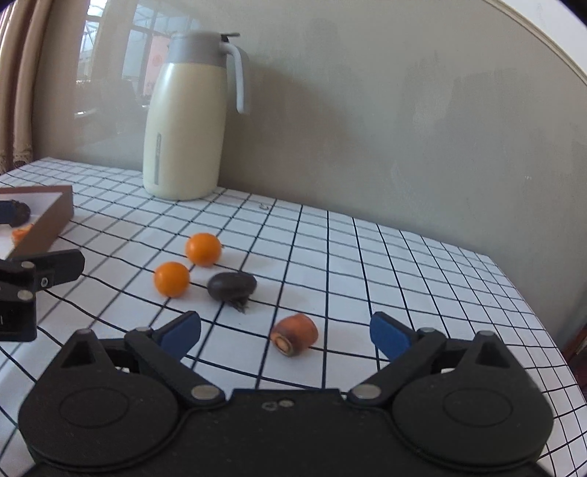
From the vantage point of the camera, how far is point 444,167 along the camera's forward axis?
0.442m

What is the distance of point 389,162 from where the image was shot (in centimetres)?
45.8

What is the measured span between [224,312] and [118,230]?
7.64 inches

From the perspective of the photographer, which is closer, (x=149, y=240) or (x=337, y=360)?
(x=337, y=360)

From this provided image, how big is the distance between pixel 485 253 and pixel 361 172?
0.346 m

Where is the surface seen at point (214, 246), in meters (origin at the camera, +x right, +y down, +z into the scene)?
(-0.073, -0.003, 0.272)

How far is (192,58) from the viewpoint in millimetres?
308

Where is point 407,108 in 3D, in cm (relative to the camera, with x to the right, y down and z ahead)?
(21.5, -25.1, 40.8)

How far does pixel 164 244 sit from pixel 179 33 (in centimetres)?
31.9

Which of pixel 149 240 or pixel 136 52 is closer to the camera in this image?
pixel 149 240

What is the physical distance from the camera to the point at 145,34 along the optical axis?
385mm

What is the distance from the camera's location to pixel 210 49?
12.23 inches

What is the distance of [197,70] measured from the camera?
1.044 ft

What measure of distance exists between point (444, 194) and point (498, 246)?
201 millimetres

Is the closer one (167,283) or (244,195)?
(167,283)

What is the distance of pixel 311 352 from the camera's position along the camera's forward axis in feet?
0.696

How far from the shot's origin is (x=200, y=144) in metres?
0.376
